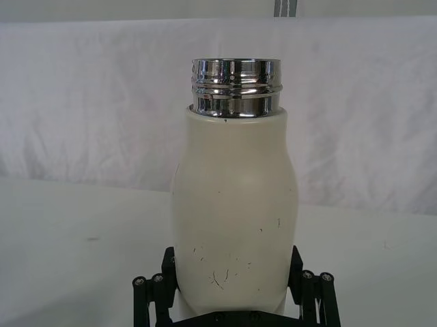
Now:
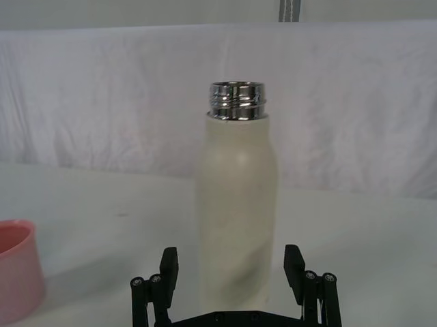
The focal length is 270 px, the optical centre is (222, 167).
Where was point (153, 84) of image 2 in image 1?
[134, 86]
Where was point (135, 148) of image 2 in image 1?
[115, 158]
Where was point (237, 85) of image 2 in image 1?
moved
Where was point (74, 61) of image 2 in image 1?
[44, 59]
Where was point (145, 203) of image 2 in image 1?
[122, 223]
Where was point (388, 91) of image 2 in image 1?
[398, 96]
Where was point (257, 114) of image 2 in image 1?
moved
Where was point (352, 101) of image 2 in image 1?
[357, 107]
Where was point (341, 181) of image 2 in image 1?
[343, 195]
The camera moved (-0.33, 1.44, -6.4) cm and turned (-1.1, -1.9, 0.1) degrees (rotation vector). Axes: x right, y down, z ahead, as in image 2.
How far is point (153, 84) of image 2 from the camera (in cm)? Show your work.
Same point in image 1: (134, 86)
Lens distortion: small
Corrected for the turn = (134, 86) rotated by (1.1, 1.9, -0.1) degrees = (143, 81)
Parallax in x = 143 - 153 = -10 px
Pixels from centre = 143 - 222 = -79 px
Depth = (focal length * move right - pixels from centre * move ahead) / parallax = (270 * (-0.33) - (-79) * (-6.4)) / (-10) = (-89.1 - 505.6) / (-10) = -594.7 / (-10) = 59.5 cm
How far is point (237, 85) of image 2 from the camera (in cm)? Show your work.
Same point in image 1: it moved, so can't triangulate
Estimated depth: about 18.1 cm
